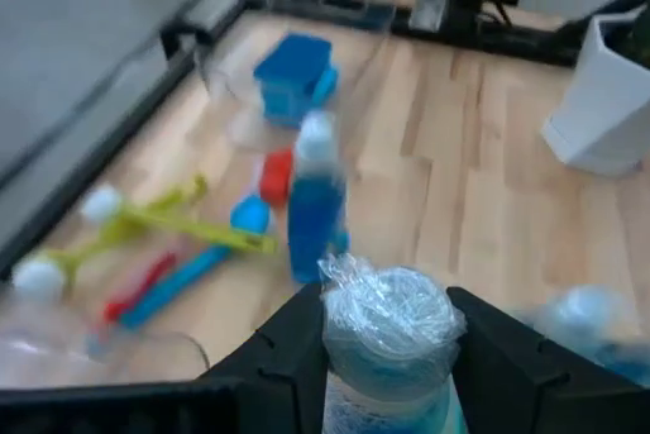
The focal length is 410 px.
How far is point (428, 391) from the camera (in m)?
0.097
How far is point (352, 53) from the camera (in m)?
0.670
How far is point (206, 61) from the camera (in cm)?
62.8
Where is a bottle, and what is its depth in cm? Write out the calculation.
Location: (319, 176)
Opposite edges: (290, 197), (344, 197)
Size in the image = 344 − 290 = 54 px
Physical size ≈ 4.5 cm
Depth = focal length × physical size / size in the image = 410 × 4.5 / 54 = 34.2 cm
